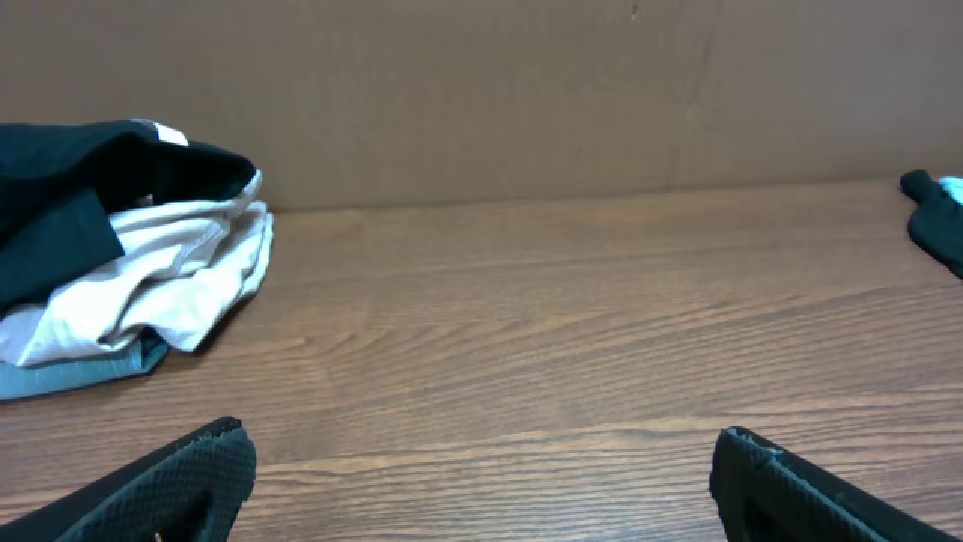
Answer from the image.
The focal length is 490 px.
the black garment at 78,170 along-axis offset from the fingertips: 0.249 meters
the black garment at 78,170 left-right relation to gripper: Left
